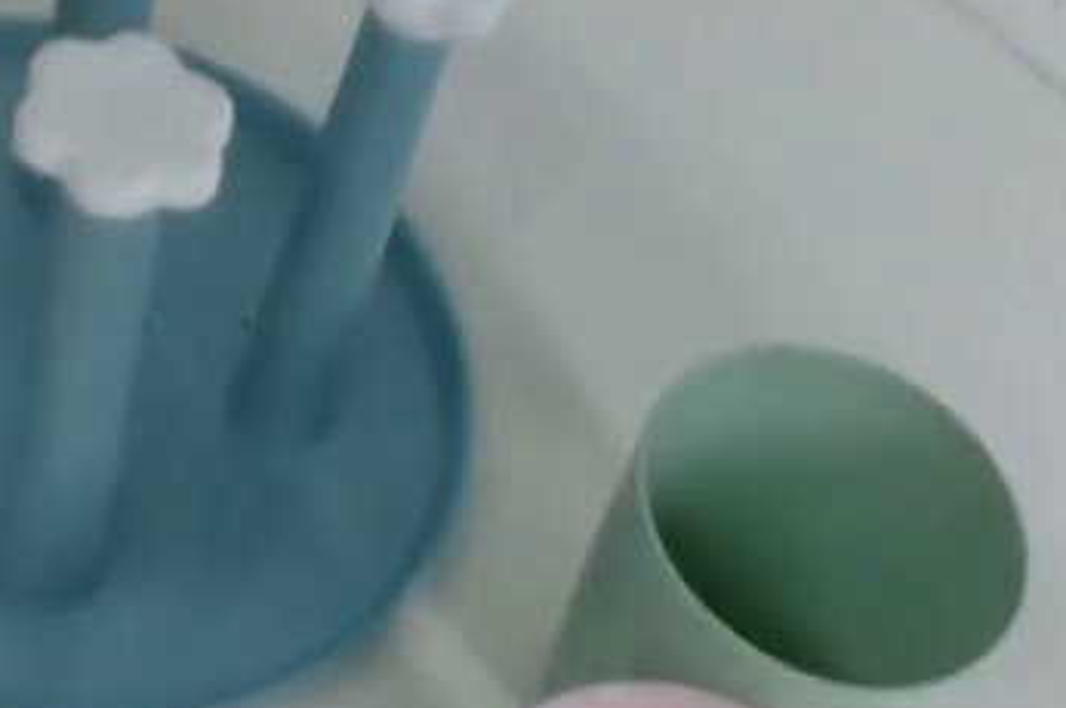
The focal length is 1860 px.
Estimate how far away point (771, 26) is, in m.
0.546
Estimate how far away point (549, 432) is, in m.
0.453
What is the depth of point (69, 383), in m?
0.326
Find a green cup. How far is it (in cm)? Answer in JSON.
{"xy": [808, 552], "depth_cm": 39.9}
